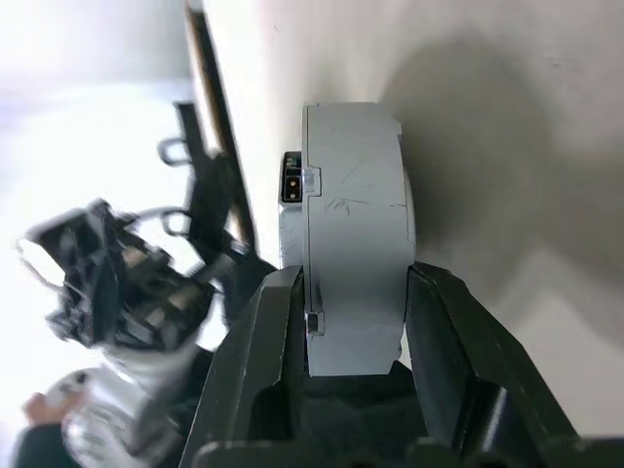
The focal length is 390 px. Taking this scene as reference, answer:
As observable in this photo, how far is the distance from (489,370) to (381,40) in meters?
0.110

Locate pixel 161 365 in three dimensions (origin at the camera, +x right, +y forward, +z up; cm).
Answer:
(-8.9, 23.6, -8.0)

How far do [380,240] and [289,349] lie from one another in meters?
0.035

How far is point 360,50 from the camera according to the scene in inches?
5.67

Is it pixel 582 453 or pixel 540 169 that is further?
pixel 540 169

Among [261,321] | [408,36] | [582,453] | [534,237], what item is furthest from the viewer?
[408,36]

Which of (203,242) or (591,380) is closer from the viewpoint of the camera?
(591,380)

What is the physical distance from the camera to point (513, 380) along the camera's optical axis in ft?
0.197

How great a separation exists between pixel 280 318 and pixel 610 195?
6.7 centimetres

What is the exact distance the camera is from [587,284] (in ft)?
0.270

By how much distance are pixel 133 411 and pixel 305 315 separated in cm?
22.1

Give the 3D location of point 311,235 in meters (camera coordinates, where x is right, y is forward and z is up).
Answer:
(0.001, 0.090, 0.000)

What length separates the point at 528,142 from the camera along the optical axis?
8.5 cm

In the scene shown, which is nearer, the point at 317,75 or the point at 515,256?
the point at 515,256

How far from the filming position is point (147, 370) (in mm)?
235

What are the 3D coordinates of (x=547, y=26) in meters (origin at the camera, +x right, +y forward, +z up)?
(0.047, 0.073, 0.040)

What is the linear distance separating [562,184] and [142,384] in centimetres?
25.4

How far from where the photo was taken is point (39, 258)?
206 millimetres

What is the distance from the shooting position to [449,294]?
76 millimetres

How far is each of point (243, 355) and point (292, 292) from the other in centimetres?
2.0

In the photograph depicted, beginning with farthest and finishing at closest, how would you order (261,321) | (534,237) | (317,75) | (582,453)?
(317,75), (534,237), (261,321), (582,453)

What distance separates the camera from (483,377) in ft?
0.198

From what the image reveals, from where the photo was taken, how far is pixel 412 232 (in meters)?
0.090
